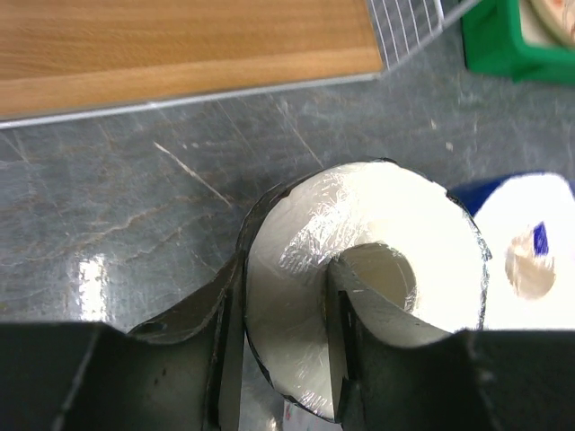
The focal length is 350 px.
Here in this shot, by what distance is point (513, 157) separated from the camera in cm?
35.2

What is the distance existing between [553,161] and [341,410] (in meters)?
0.39

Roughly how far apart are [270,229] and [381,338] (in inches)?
2.83

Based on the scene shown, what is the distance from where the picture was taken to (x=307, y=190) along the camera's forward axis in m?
0.13

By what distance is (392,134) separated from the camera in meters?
0.30

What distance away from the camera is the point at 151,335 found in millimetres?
67

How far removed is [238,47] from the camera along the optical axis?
0.25 metres

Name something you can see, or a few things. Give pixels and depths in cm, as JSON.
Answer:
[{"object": "small dark-wrapped roll", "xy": [377, 216], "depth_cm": 13.4}]

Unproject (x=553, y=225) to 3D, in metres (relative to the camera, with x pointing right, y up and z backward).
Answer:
(0.150, -0.005, -0.200)

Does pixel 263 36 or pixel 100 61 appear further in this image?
pixel 263 36

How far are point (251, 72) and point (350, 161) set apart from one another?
0.340 ft

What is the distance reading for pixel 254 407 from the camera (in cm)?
24.7

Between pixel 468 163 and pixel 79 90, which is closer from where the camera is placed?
pixel 79 90

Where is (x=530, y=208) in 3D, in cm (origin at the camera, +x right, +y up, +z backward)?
(13.3, 0.4, -19.5)

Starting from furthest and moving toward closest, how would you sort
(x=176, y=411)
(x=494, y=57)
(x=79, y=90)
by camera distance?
(x=494, y=57)
(x=79, y=90)
(x=176, y=411)

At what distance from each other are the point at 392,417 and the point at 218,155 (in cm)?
21.8

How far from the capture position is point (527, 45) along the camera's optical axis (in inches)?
11.10

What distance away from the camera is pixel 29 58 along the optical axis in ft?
0.68
